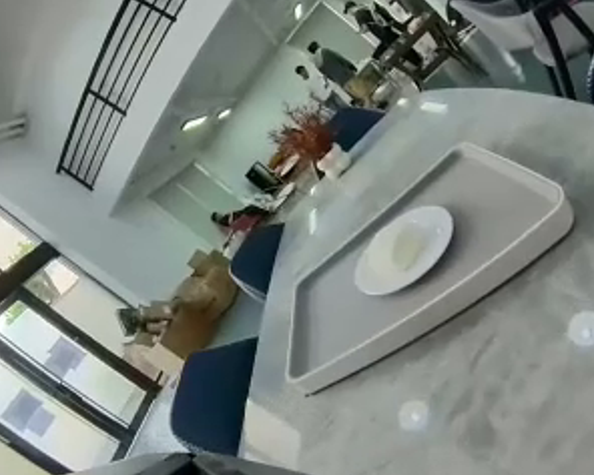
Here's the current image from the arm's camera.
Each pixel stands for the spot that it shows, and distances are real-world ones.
Could you work out the distance between point column 394, row 191 and point column 291, row 415? Use a full sentence. -> The distance from point column 394, row 191 to point column 291, row 415 is 456 mm.
I need to know which of point column 291, row 415 and point column 332, row 421 is farther from the camera. Use a full sentence. -> Comparing point column 332, row 421 and point column 291, row 415, the more distant object is point column 291, row 415.
Determine the distance from point column 69, row 407 to point column 143, row 107. Use a full sentence. -> The straight-line distance between point column 69, row 407 and point column 143, row 107 is 4116 mm.
Which sits further from the lens, point column 298, row 267 or point column 410, row 283? Use a full sentence. -> Seen from the camera, of point column 410, row 283 and point column 298, row 267 the further one is point column 298, row 267.
Looking at this photo, what's the depth of point column 394, row 191? Use a full sentence. -> Relative to the camera, point column 394, row 191 sits at a depth of 629 mm.
Not the pixel distance, the real one: how far is point column 332, row 421 from point column 410, row 283? Use a full sentence. -> In the real scene, point column 332, row 421 and point column 410, row 283 are separated by 190 mm, point to point.
Looking at this photo, what's the depth of point column 143, row 107? Use a full sentence. -> Point column 143, row 107 sits 3905 mm from the camera.
